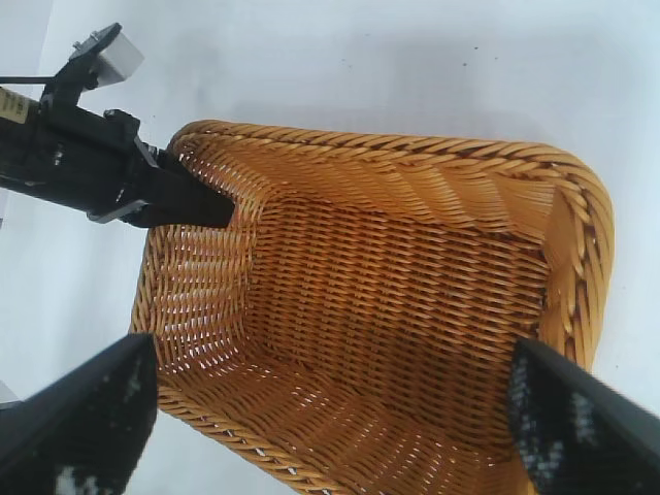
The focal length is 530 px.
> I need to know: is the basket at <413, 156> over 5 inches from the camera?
Yes
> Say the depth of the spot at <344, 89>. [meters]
Depth: 0.389 meters.
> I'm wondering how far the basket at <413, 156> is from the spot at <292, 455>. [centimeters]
About 17.0 centimeters, straight-line.
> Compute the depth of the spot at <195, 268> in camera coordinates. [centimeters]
The spot at <195, 268> sits about 37.1 centimeters away.
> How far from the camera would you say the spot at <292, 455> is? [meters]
Close to 0.284 meters.
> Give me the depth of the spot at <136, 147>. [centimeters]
It's 30.2 centimeters away.
